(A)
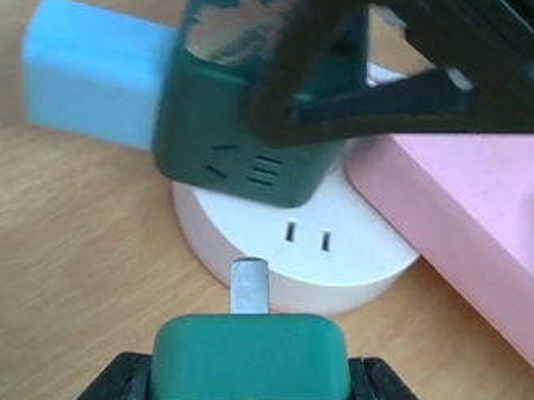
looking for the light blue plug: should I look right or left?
Left
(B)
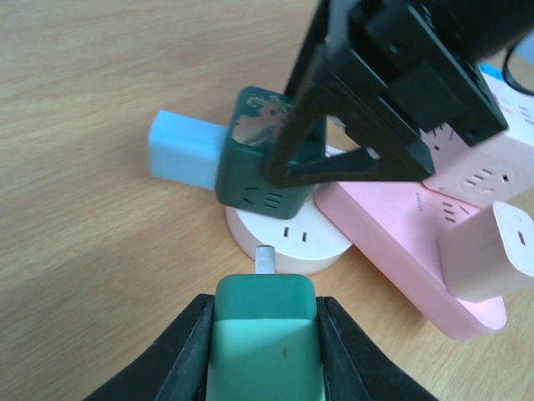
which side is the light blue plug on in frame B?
Left
